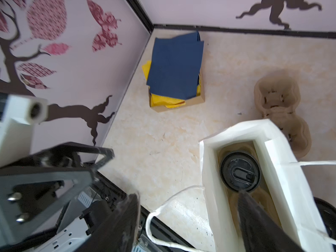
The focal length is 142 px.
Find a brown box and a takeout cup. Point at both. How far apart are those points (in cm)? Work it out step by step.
Brown box: pixel (196, 100), depth ≈ 50.8 cm
Takeout cup: pixel (240, 174), depth ≈ 31.1 cm
Gap across the image ≈ 19.3 cm
Depth gap = 50.8 - 31.1 = 19.7 cm
Distance = √(gap across the image² + depth gap²) = √(19.3² + 19.7²) = 27.6 cm
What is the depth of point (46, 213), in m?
0.148
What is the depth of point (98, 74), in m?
0.633
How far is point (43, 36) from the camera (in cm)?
45.6
